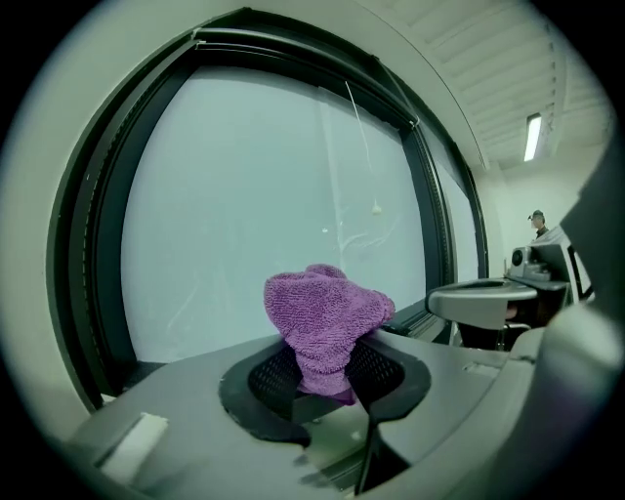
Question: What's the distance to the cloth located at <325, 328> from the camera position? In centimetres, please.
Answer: 7.6

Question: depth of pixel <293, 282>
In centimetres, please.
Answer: 8.8

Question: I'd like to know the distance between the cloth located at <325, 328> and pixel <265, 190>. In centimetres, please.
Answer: 24.2

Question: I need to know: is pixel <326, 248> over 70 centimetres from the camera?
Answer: nope

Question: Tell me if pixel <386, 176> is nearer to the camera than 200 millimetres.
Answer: nope

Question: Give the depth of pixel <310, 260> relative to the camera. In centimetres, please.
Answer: 27.0

